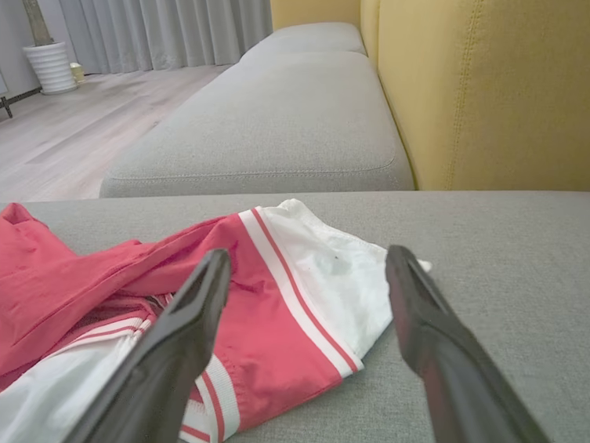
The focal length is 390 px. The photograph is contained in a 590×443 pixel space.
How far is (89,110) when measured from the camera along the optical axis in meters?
2.62

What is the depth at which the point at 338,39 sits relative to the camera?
1.90 meters

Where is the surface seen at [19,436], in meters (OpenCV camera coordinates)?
(-0.143, 0.112, 0.195)

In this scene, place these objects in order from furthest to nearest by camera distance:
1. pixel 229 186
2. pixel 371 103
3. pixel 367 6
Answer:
pixel 367 6, pixel 371 103, pixel 229 186

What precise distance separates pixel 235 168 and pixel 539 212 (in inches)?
17.53

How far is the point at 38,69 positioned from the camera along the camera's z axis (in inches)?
123.44

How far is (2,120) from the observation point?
2588 millimetres

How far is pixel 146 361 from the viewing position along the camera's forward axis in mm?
71

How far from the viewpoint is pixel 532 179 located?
0.53m

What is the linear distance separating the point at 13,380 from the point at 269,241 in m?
0.19

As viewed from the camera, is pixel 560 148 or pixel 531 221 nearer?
pixel 531 221

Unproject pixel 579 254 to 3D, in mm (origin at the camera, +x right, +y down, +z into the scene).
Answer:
(247, 29, 325)

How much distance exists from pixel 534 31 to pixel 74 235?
575 millimetres

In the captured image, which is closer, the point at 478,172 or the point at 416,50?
the point at 478,172

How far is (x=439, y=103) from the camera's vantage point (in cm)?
56.0

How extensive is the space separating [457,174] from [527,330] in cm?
34.8

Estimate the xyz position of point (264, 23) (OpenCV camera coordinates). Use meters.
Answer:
(-0.281, -1.816, 3.568)

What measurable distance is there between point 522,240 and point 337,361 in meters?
0.23

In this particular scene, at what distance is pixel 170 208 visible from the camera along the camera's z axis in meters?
0.47

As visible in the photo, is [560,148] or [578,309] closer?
[578,309]

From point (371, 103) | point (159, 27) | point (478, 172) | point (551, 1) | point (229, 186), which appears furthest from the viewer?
point (159, 27)

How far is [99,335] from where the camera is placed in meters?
0.24

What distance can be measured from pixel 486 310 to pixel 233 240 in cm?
19.3
